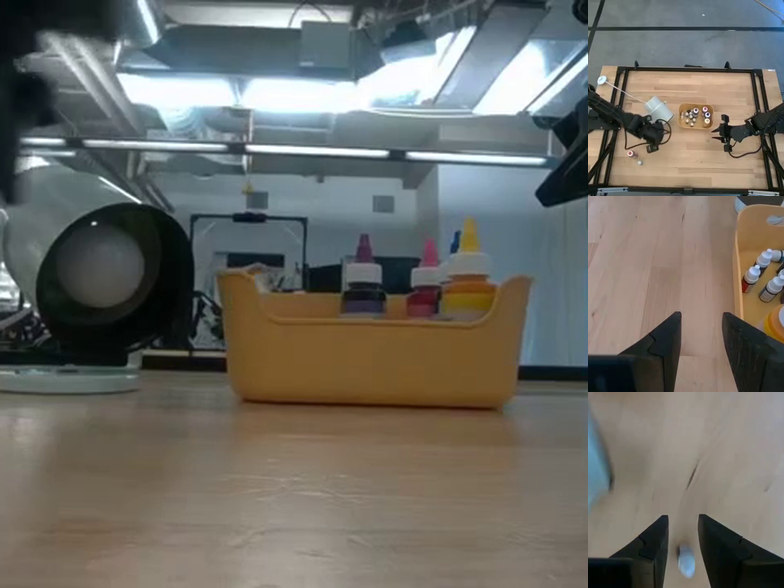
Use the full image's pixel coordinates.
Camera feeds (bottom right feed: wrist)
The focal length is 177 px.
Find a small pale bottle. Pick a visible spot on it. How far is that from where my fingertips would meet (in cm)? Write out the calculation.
Where the fingertips would meet: at (678, 522), depth ≈ 11.0 cm
Small pale bottle: at (686, 559), depth ≈ 21.9 cm
Forward = object depth − fingertip depth = 21.9 − 11.0 = 10.9 cm
Right of the fingertips ≈ 2.0 cm
Down from the fingertips ≈ 6.5 cm
Total distance = √(forward² + right² + down²) = √(10.9² + 2.0² + 6.5²) = 12.8 cm
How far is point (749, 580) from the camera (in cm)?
4.9
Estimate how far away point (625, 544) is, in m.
0.220
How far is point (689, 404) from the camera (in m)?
0.224
